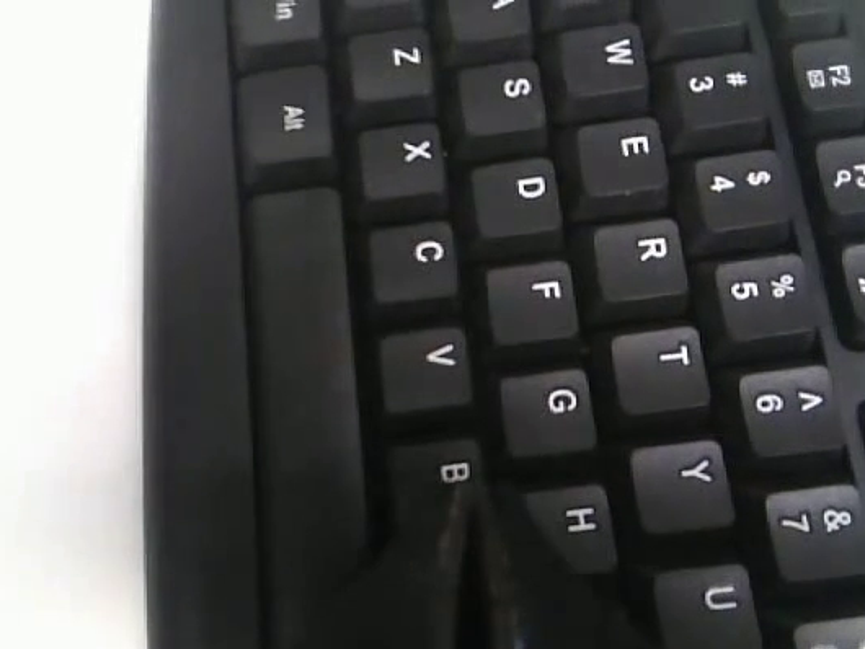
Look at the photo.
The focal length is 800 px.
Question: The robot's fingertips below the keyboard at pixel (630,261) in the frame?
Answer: yes

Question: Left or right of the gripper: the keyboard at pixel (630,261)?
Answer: right

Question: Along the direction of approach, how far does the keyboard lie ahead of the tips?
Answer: around 3.2 cm

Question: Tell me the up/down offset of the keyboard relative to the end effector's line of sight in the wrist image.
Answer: up 4.1 cm

